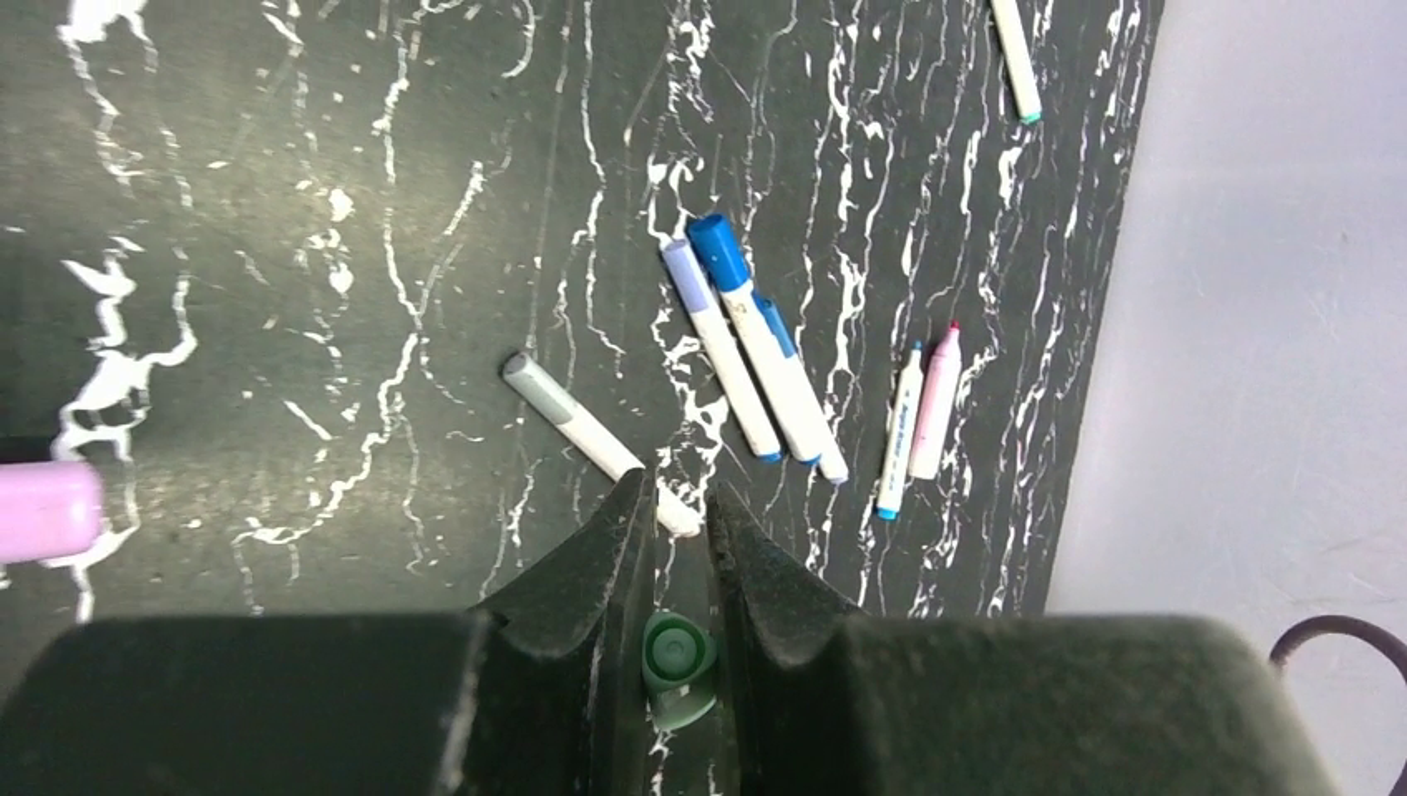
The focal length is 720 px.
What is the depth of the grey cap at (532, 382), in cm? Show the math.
True span ≈ 3.3 cm
Endpoints: (507, 359), (572, 419)
Span in the image = sqrt((572 - 507)^2 + (419 - 359)^2) = 88 px
Depth = focal length * true span / span in the image = 720 * 3.3 / 88 = 27.0 cm
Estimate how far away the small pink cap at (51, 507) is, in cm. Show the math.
True span ≈ 2.2 cm
Endpoints: (51, 463), (51, 556)
Span in the image = 556 - 463 = 93 px
Depth = focal length * true span / span in the image = 720 * 2.2 / 93 = 17.0 cm
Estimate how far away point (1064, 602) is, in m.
0.712
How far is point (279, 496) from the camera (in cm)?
21.7
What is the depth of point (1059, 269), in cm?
57.5
